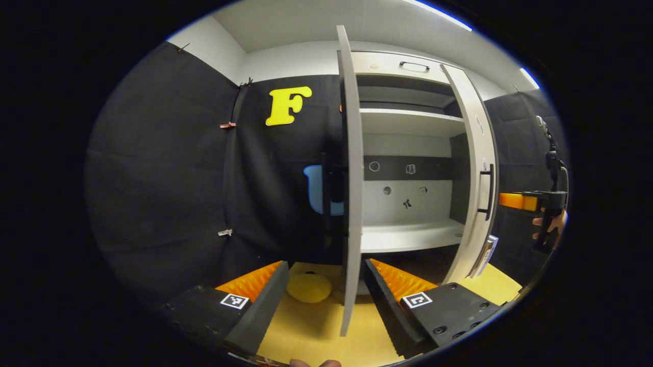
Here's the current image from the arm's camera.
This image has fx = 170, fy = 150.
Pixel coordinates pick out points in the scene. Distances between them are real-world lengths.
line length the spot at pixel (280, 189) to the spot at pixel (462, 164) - 37.7 in
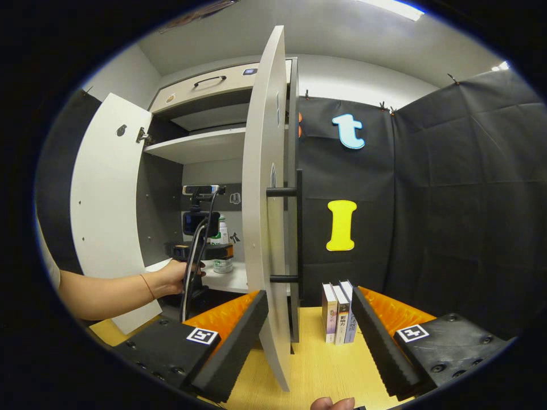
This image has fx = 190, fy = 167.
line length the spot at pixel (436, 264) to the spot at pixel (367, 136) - 37.3 in
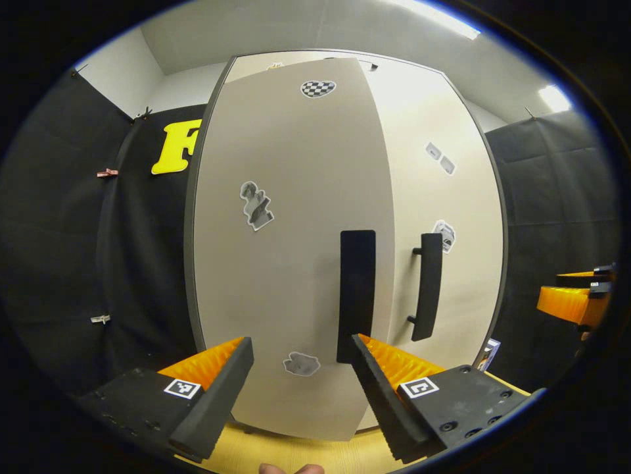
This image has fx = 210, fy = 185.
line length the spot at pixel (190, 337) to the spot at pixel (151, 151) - 37.8 in
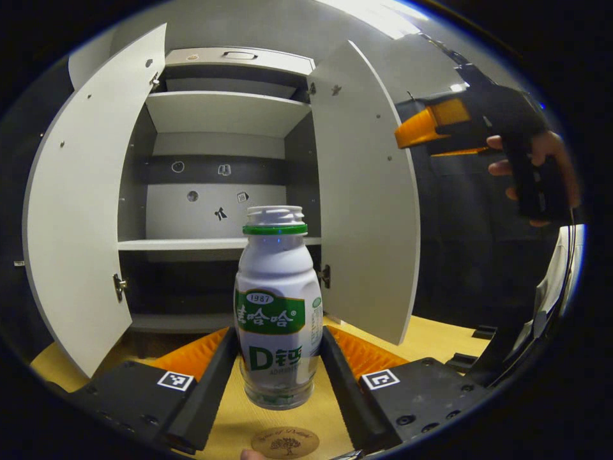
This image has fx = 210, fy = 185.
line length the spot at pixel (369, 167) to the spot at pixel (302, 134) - 14.3 in
